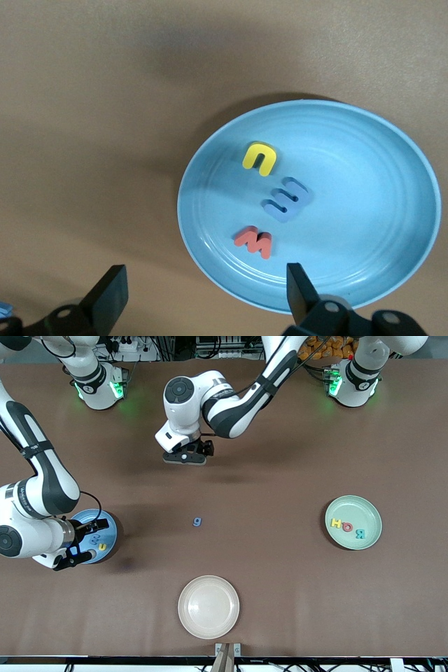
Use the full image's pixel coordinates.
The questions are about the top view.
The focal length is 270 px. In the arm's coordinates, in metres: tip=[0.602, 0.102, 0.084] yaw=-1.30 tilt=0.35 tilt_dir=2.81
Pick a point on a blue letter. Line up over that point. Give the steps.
Blue letter: pixel (286, 199)
Spot straight below the gripper: (230, 201)
Error right in the picture ≈ 0.047 m
Error up in the picture ≈ 0.010 m
Picture right, in the arm's axes = (cos(yaw), sin(yaw)) = (cos(-1.30), sin(-1.30)) = (0.267, -0.964)
Picture up, in the arm's axes = (-sin(yaw), cos(yaw)) = (0.964, 0.267)
Move = error right × picture right + error up × picture up = 0.047 × (0.267, -0.964) + 0.010 × (0.964, 0.267) = (0.022, -0.043) m
Goal = tip + move = (0.602, 0.102) + (0.022, -0.043) = (0.624, 0.059) m
Distance to move = √(0.022² + (-0.043)²) = 0.048 m
Lined up before the move (within 0.02 m)? 0.048 ≥ 0.02, so no
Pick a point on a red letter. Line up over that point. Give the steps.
Red letter: pixel (252, 243)
Spot straight below the gripper: (230, 201)
Error right in the picture ≈ 0.021 m
Error up in the picture ≈ -0.039 m
Picture right, in the arm's axes = (cos(yaw), sin(yaw)) = (cos(-1.30), sin(-1.30)) = (0.267, -0.964)
Picture up, in the arm's axes = (-sin(yaw), cos(yaw)) = (0.964, 0.267)
Move = error right × picture right + error up × picture up = 0.021 × (0.267, -0.964) + (-0.039) × (0.964, 0.267) = (-0.032, -0.031) m
Goal = tip + move = (0.602, 0.102) + (-0.032, -0.031) = (0.570, 0.071) m
Distance to move = √((-0.032)² + (-0.031)²) = 0.045 m
Lined up before the move (within 0.02 m)? 0.045 ≥ 0.02, so no
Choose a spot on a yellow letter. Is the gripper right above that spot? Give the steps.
Yellow letter: pixel (262, 148)
Spot straight below the gripper: (230, 201)
Error right in the picture ≈ 0.026 m
Error up in the picture ≈ 0.052 m
Picture right, in the arm's axes = (cos(yaw), sin(yaw)) = (cos(-1.30), sin(-1.30)) = (0.267, -0.964)
Picture up, in the arm's axes = (-sin(yaw), cos(yaw)) = (0.964, 0.267)
Move = error right × picture right + error up × picture up = 0.026 × (0.267, -0.964) + 0.052 × (0.964, 0.267) = (0.057, -0.011) m
Goal = tip + move = (0.602, 0.102) + (0.057, -0.011) = (0.659, 0.091) m
Distance to move = √(0.057² + (-0.011)²) = 0.058 m
Lined up (within 0.02 m)? 0.058 ≥ 0.02, so no
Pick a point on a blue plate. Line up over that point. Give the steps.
Blue plate: pixel (371, 209)
Spot straight below the gripper: (230, 201)
Error right in the picture ≈ 0.116 m
Error up in the picture ≈ 0.002 m
Picture right, in the arm's axes = (cos(yaw), sin(yaw)) = (cos(-1.30), sin(-1.30)) = (0.267, -0.964)
Picture up, in the arm's axes = (-sin(yaw), cos(yaw)) = (0.964, 0.267)
Move = error right × picture right + error up × picture up = 0.116 × (0.267, -0.964) + 0.002 × (0.964, 0.267) = (0.033, -0.111) m
Goal = tip + move = (0.602, 0.102) + (0.033, -0.111) = (0.635, -0.009) m
Distance to move = √(0.033² + (-0.111)²) = 0.116 m
Lined up before the move (within 0.02 m)? 0.116 ≥ 0.02, so no
